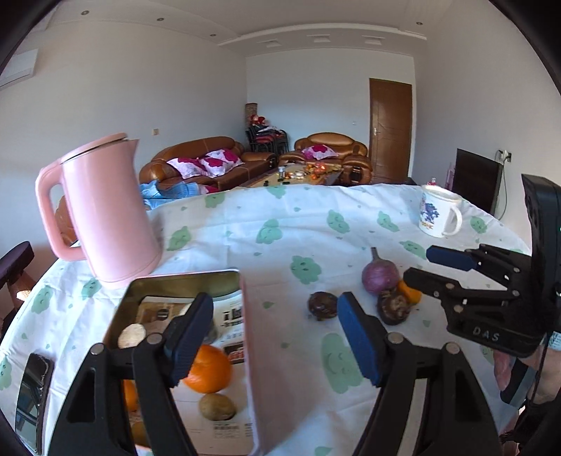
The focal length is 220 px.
**Question:** Would you say the spot at pixel (417,308) or the spot at pixel (370,83) is farther from the camera?
**Answer:** spot at pixel (370,83)

**Question:** Would you say the spot at pixel (130,89) or the spot at pixel (337,73) is farther from the camera?
**Answer:** spot at pixel (337,73)

**Question:** Would you say the spot at pixel (423,313) or the spot at pixel (325,147) is farther from the camera?
**Answer:** spot at pixel (325,147)

**Question:** I'd like the distance from the camera to the spot at pixel (319,68). In cm, please.
**Answer:** 318

